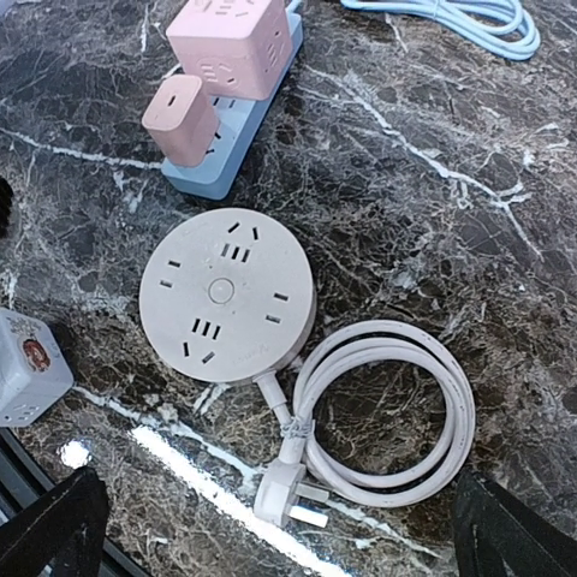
<question>To separate the blue power strip at pixel (x=209, y=180) from the gripper, is it good advice to move the blue power strip at pixel (x=209, y=180) toward the camera image's left?</question>
<answer>yes</answer>
<question>With y growing downward, would a filter keeping objects whose y is greater than the y of the blue power strip at pixel (x=209, y=180) keep the pink cube socket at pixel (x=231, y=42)?</question>
<answer>no</answer>
<question>For a loop over y counting up from 0 in top-left-origin pixel coordinates, which is reached first, the pink cube socket or the blue power strip at pixel (x=209, y=180)?</question>
<answer>the pink cube socket</answer>
